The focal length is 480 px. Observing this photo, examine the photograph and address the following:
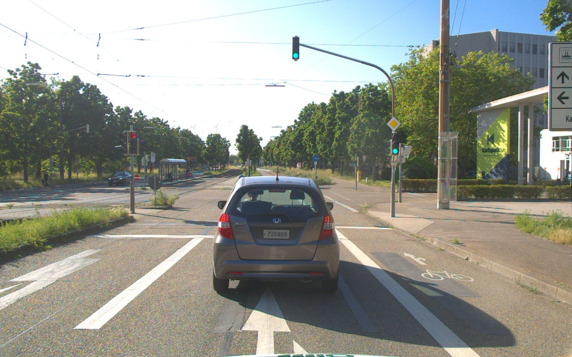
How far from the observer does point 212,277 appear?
7.30 m

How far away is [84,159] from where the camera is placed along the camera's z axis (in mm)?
74483

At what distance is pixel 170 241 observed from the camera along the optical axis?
1127 centimetres

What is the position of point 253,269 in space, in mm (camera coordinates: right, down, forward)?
(-453, 1097, 5881)

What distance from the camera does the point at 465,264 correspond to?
8803 millimetres

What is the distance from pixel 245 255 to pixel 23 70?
59.8 metres

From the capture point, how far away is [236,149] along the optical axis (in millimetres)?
66961

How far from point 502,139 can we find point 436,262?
44682mm

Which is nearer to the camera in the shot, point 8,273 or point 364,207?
point 8,273

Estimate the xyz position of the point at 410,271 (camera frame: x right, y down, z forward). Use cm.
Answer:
(201, 153, 809)

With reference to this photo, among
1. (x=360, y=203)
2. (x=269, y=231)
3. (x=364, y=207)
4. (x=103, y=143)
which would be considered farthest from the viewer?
(x=103, y=143)

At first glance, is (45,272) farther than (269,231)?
Yes

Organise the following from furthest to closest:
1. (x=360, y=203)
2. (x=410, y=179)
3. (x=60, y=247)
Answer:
(x=410, y=179) > (x=360, y=203) > (x=60, y=247)

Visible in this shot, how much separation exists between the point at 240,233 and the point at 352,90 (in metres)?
63.5

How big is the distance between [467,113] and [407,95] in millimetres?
8166

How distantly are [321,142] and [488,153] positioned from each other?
30.5m

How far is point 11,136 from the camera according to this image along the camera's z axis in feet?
177

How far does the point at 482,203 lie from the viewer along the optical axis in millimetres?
27212

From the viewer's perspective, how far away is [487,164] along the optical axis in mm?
51383

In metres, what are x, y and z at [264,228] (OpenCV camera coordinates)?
(-0.32, 0.62, 5.92)

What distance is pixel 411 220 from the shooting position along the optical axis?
17406mm

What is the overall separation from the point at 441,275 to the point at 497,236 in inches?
205

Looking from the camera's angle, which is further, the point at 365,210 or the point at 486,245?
the point at 365,210
